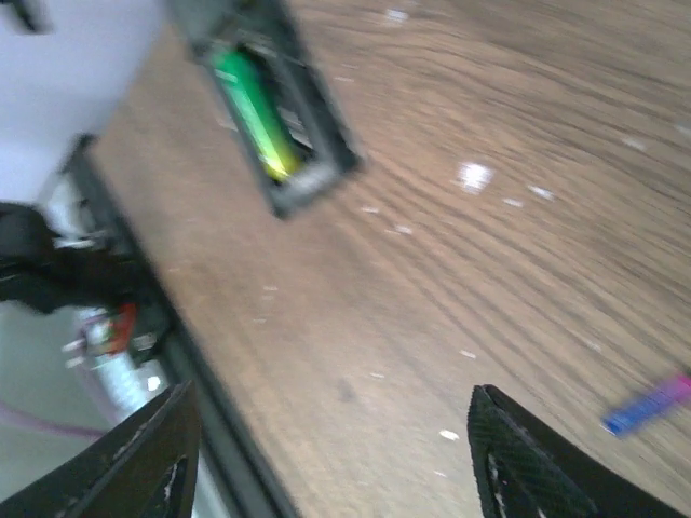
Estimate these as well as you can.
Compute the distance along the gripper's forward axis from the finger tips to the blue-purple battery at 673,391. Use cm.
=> Roughly 8.2 centimetres ahead of the tips.
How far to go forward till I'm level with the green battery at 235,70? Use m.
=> Something like 0.058 metres.
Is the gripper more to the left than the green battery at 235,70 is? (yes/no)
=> No.
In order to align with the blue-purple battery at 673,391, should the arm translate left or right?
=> Going by the photo, right.
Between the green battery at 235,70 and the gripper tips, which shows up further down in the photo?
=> In the photo, the gripper tips appear further down.
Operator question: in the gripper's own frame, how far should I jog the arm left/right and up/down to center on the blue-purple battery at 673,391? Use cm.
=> The gripper should go 15.3 centimetres right and 6.9 centimetres down.
